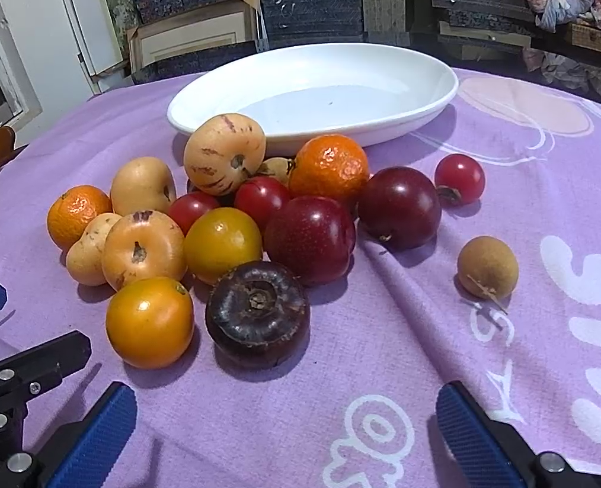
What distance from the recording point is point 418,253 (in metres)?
0.177

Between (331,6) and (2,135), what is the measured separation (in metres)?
1.234

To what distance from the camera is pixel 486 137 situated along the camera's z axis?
0.260 meters

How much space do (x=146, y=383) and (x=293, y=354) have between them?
6.7cm

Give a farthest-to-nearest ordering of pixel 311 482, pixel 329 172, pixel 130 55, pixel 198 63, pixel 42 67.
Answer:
pixel 130 55 > pixel 42 67 > pixel 198 63 > pixel 329 172 > pixel 311 482

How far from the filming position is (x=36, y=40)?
1.017 metres

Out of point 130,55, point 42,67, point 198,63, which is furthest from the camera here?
point 130,55

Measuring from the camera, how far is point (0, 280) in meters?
0.218

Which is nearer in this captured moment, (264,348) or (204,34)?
(264,348)

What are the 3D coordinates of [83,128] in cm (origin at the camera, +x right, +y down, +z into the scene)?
(-31.7, -18.0, 45.4)

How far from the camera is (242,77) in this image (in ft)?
1.240

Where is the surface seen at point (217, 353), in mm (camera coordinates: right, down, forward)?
(-36, 47, 151)

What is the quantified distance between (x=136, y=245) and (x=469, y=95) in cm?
34.5

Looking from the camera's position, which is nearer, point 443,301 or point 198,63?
point 443,301

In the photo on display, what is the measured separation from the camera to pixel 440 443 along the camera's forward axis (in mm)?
109

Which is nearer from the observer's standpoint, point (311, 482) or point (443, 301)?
point (311, 482)

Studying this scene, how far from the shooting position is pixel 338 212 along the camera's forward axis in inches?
6.14

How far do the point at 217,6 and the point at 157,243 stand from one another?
4.866 feet

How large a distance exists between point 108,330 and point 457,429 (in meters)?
0.133

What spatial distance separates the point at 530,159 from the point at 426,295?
0.540 ft

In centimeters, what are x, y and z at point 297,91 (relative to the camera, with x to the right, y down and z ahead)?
(-0.2, -15.9, 35.6)

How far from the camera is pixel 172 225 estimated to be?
0.546 ft

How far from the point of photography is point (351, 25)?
4.048ft
